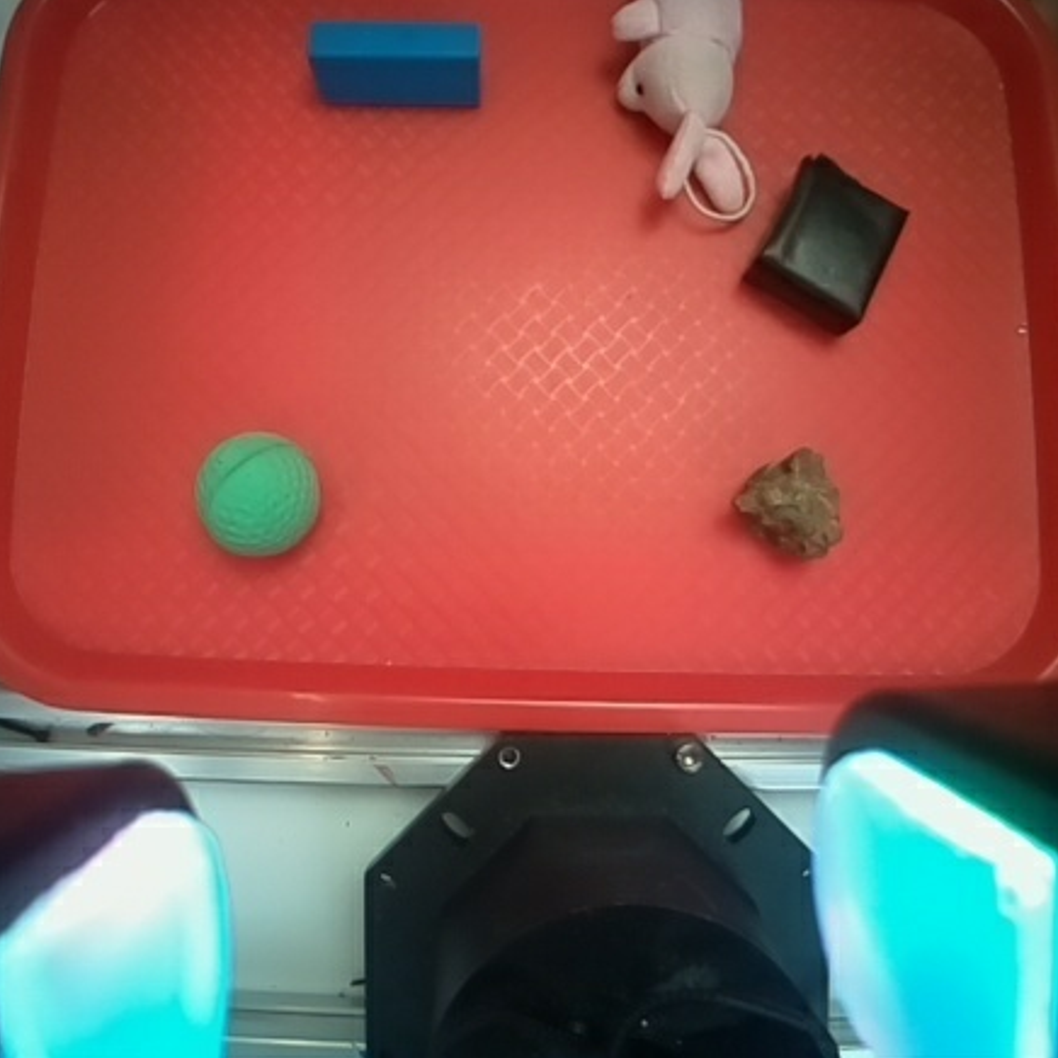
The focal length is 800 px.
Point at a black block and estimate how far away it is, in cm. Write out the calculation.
Pixel: (828, 241)
Endpoints: (797, 310), (861, 182)
Apparent size = √((861 − 797)² + (310 − 182)²) = 143 px
Physical size ≈ 5.0 cm
Distance from the camera = focal length × physical size ÷ apparent size = 800 × 5.0 ÷ 143 = 28.0 cm
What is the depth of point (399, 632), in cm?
28.7
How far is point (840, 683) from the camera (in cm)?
28.2
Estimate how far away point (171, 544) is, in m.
0.288
